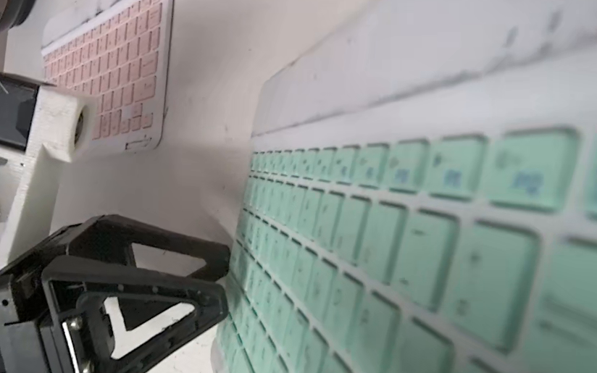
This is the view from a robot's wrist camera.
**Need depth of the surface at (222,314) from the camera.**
0.218 m.

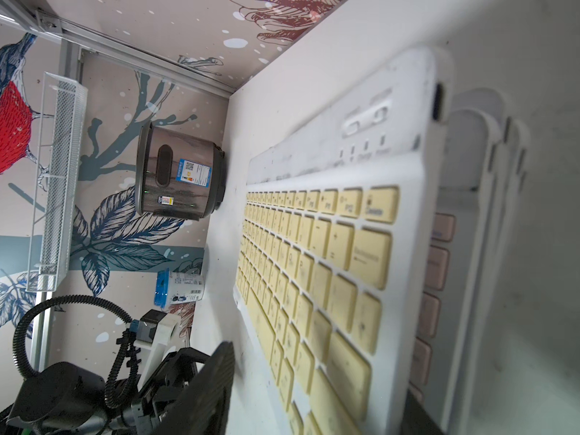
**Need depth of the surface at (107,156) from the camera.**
0.650 m.

